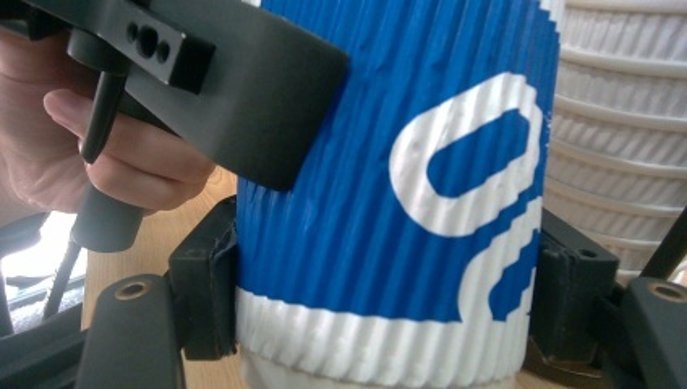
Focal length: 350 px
For this image, determine the depth of the surface at x=579, y=292. Tell me briefly.
Close to 6.8 cm.

How much farther into the scene does the surface at x=230, y=187 lie than the surface at x=287, y=164? Tell me briefly.
About 24.1 cm.

Can you tell how far the surface at x=99, y=46 is from the camera? Tell me briefly.
Estimated at 7.2 cm.

